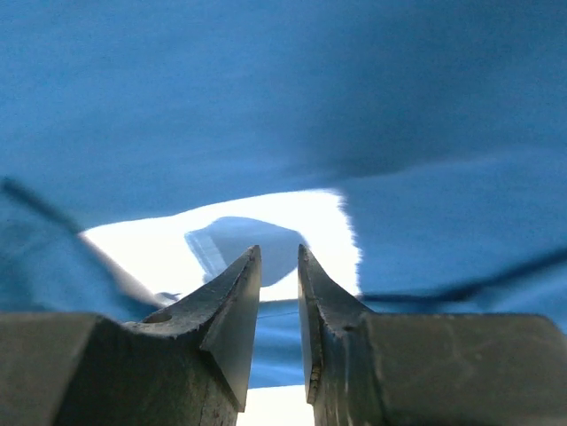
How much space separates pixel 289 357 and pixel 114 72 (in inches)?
8.71

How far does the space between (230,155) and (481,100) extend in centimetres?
11.4

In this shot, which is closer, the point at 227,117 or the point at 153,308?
the point at 227,117

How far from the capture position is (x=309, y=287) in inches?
3.91

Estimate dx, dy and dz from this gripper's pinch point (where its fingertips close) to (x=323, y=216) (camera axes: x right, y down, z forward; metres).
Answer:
(0.023, -0.016, 0.037)

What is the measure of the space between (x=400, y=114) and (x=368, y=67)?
0.025m

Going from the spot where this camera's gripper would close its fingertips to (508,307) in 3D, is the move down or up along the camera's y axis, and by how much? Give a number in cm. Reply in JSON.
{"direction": "down", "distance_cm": 4.1}

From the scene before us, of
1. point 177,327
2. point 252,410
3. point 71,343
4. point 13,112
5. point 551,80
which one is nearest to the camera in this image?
point 71,343

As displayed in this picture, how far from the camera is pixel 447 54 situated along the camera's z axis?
0.445ft

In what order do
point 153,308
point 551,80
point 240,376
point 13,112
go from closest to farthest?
point 240,376 → point 551,80 → point 13,112 → point 153,308

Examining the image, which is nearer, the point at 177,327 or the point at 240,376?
the point at 177,327

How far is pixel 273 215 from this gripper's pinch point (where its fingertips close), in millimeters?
43

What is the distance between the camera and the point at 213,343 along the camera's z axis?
0.073m

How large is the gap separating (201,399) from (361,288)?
0.525 ft

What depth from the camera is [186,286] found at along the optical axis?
0.755 ft

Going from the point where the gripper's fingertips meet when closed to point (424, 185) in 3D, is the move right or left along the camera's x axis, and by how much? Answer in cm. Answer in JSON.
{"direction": "right", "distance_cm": 7.1}

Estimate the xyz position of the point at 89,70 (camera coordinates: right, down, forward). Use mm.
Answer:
(-89, -62, 153)

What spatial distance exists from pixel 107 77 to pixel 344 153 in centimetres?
11.2

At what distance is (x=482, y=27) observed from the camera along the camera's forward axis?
129 millimetres

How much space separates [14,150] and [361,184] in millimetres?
181

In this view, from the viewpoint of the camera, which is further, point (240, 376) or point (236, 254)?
point (236, 254)

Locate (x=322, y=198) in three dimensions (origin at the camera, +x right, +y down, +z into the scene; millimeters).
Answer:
(17, -7, 180)

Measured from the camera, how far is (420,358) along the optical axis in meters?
0.031

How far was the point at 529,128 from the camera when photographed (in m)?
0.150

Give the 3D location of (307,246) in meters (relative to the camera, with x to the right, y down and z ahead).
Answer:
(0.010, 0.020, 0.200)

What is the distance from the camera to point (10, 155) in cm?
18.4

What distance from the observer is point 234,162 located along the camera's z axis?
173 millimetres
